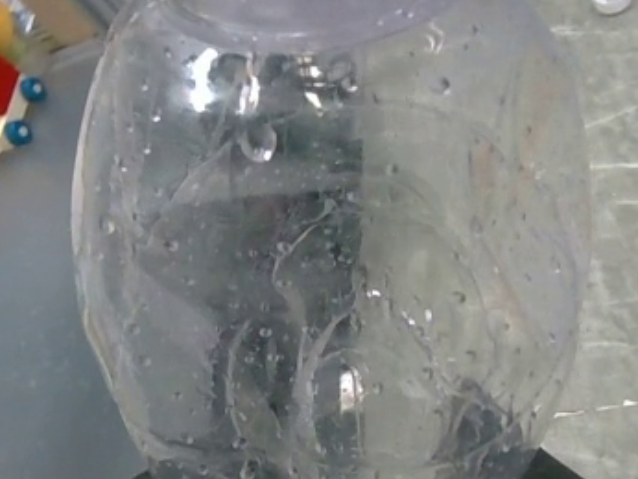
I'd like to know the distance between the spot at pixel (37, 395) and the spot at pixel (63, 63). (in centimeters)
About 44.0 centimeters

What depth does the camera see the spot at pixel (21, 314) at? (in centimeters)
About 68.5 centimeters

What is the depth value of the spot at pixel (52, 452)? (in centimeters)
About 57.6 centimeters

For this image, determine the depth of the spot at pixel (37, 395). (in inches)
About 24.3 inches

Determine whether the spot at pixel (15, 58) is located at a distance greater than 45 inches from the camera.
No

